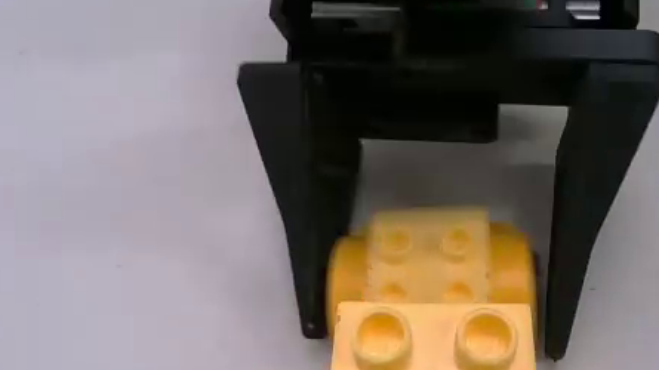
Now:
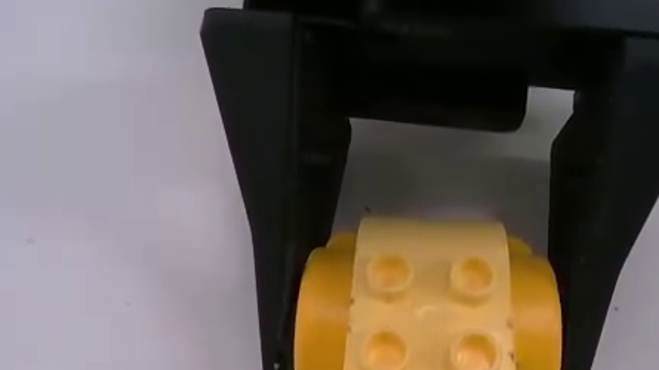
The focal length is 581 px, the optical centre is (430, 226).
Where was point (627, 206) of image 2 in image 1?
[570, 184]
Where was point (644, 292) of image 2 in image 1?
[620, 266]
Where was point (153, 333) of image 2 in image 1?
[211, 313]
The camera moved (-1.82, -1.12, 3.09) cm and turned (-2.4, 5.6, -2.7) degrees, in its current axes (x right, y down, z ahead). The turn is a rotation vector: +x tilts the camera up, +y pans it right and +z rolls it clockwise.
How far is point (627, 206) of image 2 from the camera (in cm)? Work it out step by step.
Match in image 1: (570, 184)
Lens distortion: small
Without the rotation = (570, 184) rotated by (2.4, -5.6, 2.7) degrees = (514, 166)
Shift in x = 514 - 627 = -113 px
Pixels from centre = 514 - 430 = 84 px
Depth = (focal length × move right - pixels from centre × move ahead) / shift = (581 × (-1.82) - 84 × 3.09) / (-113) = (-1057.42 - 259.56) / (-113) = -1316.98 / (-113) = 11.7 cm
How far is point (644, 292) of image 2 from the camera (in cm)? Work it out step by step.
Match in image 1: (620, 266)
Lens distortion: small
Without the rotation = (620, 266) rotated by (2.4, -5.6, 2.7) degrees = (557, 248)
Shift in x = 557 - 644 = -87 px
Pixels from centre = 557 - 430 = 127 px
Depth = (focal length × move right - pixels from centre × move ahead) / shift = (581 × (-1.82) - 127 × 3.09) / (-87) = (-1057.42 - 392.43) / (-87) = -1449.85 / (-87) = 16.7 cm
